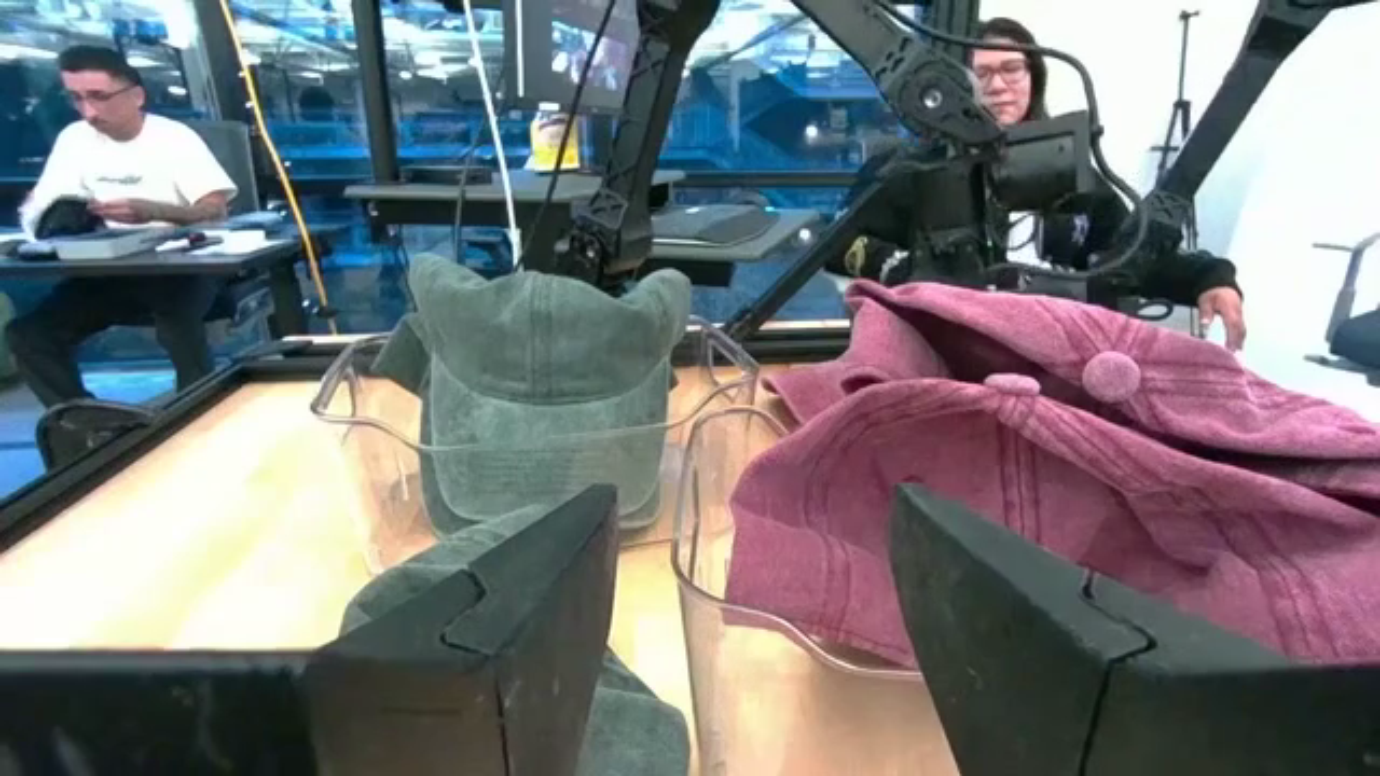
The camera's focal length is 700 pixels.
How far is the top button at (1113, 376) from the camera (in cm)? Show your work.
Actual size ≈ 1.8 cm
Endpoints: (1090, 361), (1135, 391)
Size in the image = √((1135 - 1090)² + (391 - 361)²) = 54 px
Distance from the camera = focal length × actual size / size in the image = 700 × 1.8 / 54 = 23.3 cm
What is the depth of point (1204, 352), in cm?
23.8
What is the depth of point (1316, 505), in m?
0.209
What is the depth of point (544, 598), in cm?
6.7
